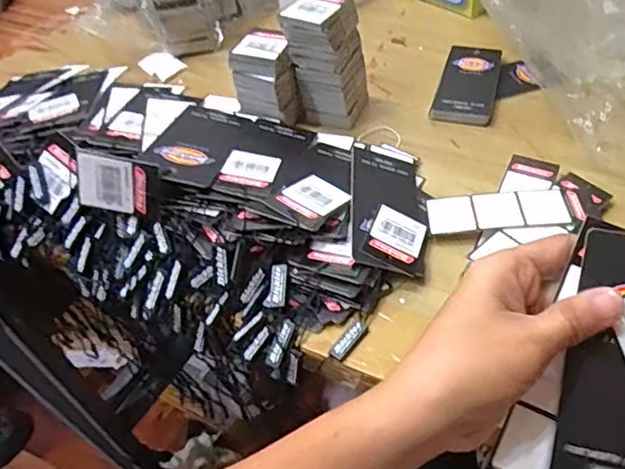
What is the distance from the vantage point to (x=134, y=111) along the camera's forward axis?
0.449 m

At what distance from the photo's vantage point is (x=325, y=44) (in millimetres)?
425

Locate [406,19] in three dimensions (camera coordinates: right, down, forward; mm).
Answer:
(102, -230, 600)

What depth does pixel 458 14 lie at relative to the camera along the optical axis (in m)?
0.591

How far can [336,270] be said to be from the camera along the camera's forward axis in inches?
13.75

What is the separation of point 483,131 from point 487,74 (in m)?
0.077

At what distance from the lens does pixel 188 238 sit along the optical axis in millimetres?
377

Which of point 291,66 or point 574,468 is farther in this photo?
point 291,66

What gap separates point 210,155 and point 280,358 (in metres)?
0.149

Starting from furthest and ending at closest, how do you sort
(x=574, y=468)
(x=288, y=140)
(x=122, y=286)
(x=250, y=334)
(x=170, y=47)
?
(x=170, y=47) → (x=288, y=140) → (x=122, y=286) → (x=250, y=334) → (x=574, y=468)

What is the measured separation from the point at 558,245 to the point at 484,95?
28.5 centimetres

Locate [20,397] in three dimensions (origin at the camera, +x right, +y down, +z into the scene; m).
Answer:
(-0.580, 0.333, 1.290)

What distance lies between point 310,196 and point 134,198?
0.353 ft

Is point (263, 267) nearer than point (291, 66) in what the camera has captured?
Yes

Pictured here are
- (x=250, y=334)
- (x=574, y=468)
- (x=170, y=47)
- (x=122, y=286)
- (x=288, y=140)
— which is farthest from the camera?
(x=170, y=47)

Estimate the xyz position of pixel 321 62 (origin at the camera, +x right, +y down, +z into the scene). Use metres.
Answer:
(0.009, -0.131, 0.442)

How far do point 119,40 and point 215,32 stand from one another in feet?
0.317

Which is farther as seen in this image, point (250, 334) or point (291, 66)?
point (291, 66)

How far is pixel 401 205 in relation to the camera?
0.395 metres

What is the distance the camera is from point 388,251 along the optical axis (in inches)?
14.15

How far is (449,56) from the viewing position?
1.728ft

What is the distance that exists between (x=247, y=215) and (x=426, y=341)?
180 mm

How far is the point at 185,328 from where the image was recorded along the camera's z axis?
38.5 centimetres
